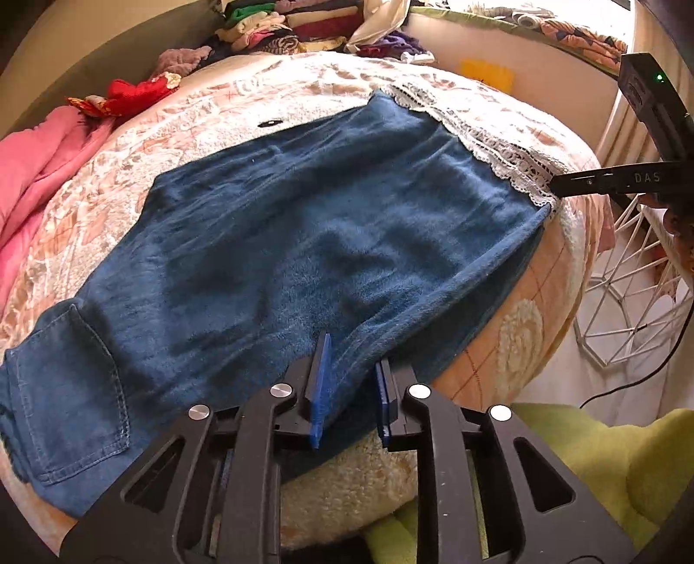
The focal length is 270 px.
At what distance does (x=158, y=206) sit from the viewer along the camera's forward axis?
0.165 meters

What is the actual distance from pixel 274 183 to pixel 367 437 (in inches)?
6.09

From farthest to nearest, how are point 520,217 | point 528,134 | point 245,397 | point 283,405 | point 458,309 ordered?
point 528,134, point 520,217, point 458,309, point 245,397, point 283,405

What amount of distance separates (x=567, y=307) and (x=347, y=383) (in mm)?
200

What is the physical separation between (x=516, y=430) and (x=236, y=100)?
1.691ft

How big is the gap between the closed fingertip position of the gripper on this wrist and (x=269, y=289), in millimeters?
48

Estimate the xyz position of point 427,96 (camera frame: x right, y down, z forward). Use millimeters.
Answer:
(80, -181, 214)

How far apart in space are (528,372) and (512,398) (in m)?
0.022

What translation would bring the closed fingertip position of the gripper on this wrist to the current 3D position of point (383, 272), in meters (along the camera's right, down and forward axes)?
(0.019, -0.037, 0.006)

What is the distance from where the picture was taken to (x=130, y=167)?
0.258 meters

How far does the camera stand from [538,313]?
0.495 feet

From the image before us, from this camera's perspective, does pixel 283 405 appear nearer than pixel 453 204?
Yes

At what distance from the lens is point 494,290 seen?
13.6cm

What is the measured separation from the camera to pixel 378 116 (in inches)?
7.25

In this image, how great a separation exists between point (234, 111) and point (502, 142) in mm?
356

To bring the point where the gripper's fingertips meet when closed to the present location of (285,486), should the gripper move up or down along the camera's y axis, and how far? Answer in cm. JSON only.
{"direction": "down", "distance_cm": 6.7}

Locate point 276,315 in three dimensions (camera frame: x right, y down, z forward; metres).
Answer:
(-0.034, 0.018, 0.125)

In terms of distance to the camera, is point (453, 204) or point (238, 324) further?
point (453, 204)

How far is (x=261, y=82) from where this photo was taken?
40.9cm

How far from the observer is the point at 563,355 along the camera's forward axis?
56.1 centimetres

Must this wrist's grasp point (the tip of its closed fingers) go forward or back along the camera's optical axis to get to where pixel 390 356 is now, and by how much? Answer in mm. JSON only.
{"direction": "back", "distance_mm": 32}

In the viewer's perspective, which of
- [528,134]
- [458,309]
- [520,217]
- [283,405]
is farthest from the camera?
[528,134]

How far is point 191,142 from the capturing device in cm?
26.8

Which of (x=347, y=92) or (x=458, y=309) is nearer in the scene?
(x=458, y=309)

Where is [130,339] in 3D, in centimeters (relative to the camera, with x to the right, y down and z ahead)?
(-12.3, 3.5, 11.3)

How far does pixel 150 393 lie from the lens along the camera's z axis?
0.103 metres
